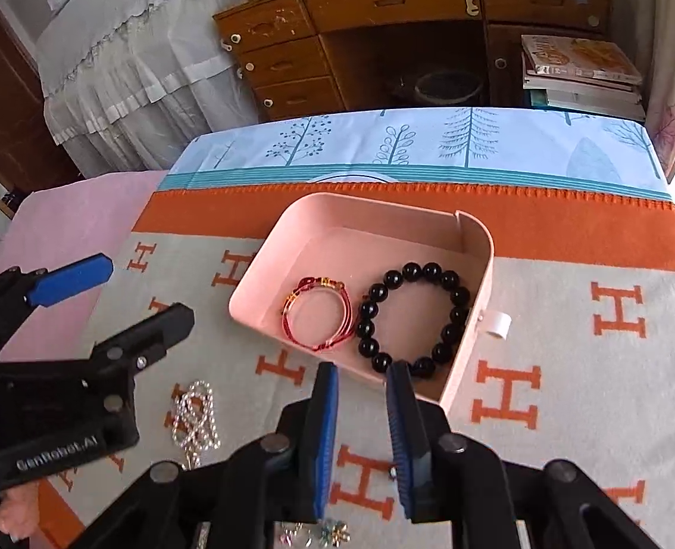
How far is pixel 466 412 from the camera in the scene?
0.218 metres

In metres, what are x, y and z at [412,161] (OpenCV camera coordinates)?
(0.076, -0.117, 0.356)

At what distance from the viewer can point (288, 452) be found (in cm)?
7.6

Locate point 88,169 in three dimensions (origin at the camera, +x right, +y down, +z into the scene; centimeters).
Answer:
(-161.0, -66.7, 186.8)

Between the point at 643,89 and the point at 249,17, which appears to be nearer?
the point at 643,89

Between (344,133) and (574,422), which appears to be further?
(344,133)

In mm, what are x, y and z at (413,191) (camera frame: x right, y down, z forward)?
(71, -78, 330)

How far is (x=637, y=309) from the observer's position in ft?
0.666

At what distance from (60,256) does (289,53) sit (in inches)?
36.67

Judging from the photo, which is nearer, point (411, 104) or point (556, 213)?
point (556, 213)

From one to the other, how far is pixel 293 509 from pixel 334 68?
1217 mm

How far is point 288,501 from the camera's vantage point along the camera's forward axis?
0.219 feet

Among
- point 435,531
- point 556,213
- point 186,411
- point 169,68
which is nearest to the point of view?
point 435,531

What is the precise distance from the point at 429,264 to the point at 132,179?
877 millimetres

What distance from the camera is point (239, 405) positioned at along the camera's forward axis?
0.277m

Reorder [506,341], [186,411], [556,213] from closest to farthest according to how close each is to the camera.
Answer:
1. [506,341]
2. [556,213]
3. [186,411]

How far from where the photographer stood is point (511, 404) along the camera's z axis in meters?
0.210

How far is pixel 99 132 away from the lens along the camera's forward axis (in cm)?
143.0

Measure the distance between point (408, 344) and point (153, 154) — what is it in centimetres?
164.5

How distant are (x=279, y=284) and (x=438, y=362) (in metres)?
0.151

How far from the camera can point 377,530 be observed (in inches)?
7.68

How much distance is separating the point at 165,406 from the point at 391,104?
1304mm

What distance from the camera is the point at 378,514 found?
201 mm
